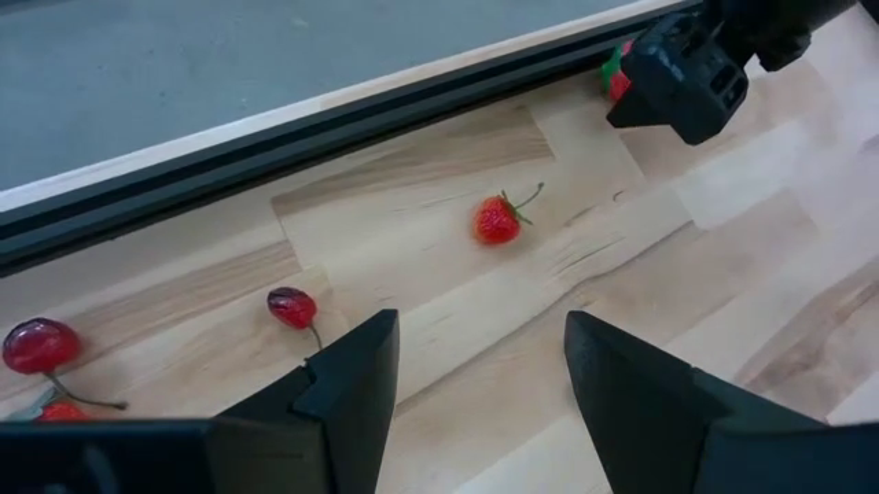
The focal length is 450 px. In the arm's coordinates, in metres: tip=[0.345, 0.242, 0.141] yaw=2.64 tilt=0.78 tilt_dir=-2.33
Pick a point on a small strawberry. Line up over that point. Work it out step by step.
Small strawberry: at (497, 218)
Going straight down, the gripper lands at: (401, 386)
Gap right in the image ≈ 0.047 m
Gap up in the image ≈ 0.089 m
Image right, in the arm's axes = (cos(yaw), sin(yaw)) = (cos(2.64), sin(2.64)) = (-0.877, 0.481)
Image up, in the arm's axes = (-sin(yaw), cos(yaw)) = (-0.481, -0.877)
Move = gap right × image right + gap up × image up = 0.047 × (-0.877, 0.481) + 0.089 × (-0.481, -0.877) = (-0.084, -0.055) m
Target = tip + move = (0.345, 0.242) + (-0.084, -0.055) = (0.261, 0.187) m
Distance to move = √((-0.084)² + (-0.055)²) = 0.100 m
Already lined up (within 0.02 m)? 0.100 ≥ 0.02, so no
